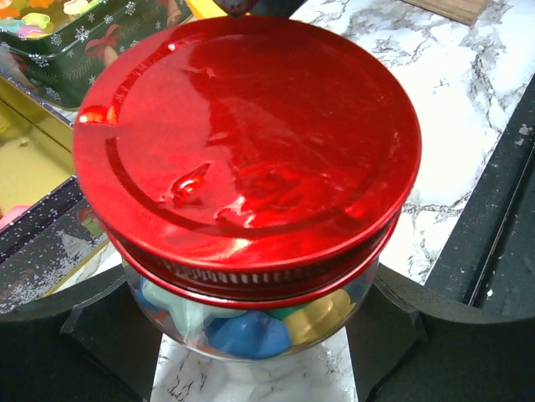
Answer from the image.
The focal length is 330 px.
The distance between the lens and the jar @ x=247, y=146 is 2.2 in.
